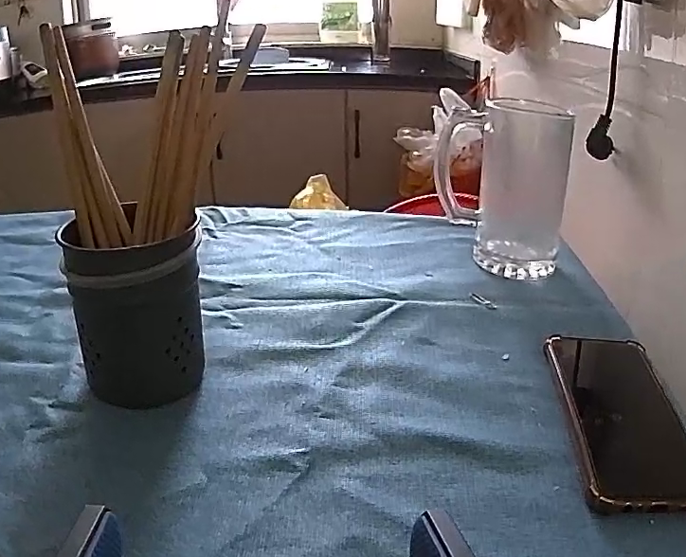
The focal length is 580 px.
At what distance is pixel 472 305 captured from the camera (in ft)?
1.474

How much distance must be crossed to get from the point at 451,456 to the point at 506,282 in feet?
0.769

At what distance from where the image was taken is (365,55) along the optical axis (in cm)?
189.3

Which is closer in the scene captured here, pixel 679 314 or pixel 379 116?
pixel 679 314

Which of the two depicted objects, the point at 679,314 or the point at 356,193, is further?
the point at 356,193

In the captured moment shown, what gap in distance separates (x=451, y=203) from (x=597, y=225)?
0.323 metres

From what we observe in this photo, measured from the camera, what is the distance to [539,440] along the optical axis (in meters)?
0.308

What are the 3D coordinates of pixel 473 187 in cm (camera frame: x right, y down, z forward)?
(30.6, -21.7, 133.2)

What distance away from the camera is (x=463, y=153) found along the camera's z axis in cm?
130.0

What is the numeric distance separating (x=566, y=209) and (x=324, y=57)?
127.9 cm

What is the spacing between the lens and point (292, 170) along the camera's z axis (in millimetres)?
1558

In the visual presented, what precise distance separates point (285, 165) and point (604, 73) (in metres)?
0.988

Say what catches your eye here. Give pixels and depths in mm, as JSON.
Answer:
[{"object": "holder", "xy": [138, 327], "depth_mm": 295}]

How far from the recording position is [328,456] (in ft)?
0.954

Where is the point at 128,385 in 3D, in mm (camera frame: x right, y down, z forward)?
(-121, 59, 309)

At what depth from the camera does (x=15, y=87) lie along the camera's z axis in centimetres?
164.0

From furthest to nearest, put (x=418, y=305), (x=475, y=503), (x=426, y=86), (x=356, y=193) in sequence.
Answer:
(x=356, y=193) → (x=426, y=86) → (x=418, y=305) → (x=475, y=503)

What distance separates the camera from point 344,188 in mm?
1574
